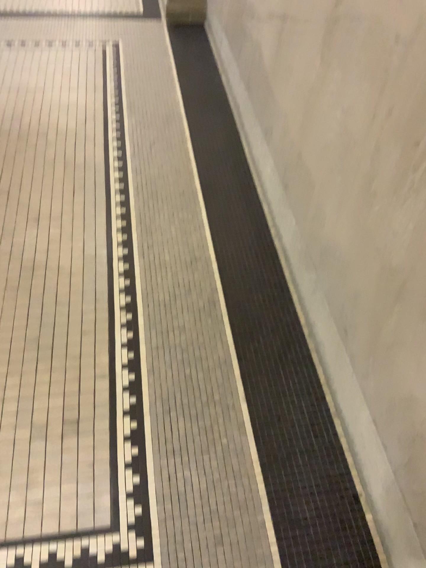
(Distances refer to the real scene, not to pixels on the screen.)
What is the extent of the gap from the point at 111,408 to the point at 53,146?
1.40m

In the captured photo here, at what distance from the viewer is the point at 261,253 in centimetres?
193

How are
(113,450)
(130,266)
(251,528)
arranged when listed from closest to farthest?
1. (251,528)
2. (113,450)
3. (130,266)

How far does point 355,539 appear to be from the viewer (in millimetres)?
1279

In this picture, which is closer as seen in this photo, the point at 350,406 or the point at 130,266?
the point at 350,406

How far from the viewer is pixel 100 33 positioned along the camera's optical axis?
3051 millimetres

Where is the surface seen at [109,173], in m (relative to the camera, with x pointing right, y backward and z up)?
(-0.48, -2.17, 0.50)

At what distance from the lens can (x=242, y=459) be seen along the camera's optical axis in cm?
138

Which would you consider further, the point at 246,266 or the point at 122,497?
the point at 246,266

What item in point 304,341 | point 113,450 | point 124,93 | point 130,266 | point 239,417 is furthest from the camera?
point 124,93

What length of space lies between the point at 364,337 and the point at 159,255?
913mm

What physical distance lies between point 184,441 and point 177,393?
0.52 ft

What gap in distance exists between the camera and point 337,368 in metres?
1.45

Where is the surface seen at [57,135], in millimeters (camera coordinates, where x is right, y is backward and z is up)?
(-769, -2328, 725)

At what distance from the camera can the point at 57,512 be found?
1.25 meters

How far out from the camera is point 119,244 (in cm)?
190

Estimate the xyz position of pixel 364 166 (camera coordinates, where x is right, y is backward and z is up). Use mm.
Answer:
(371, -1170, 287)

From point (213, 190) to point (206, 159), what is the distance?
231 mm

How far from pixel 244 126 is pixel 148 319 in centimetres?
117

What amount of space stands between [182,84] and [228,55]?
1.08 ft

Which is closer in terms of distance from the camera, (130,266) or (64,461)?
(64,461)

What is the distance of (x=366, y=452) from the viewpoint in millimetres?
1297

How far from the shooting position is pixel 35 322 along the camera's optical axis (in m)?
1.63
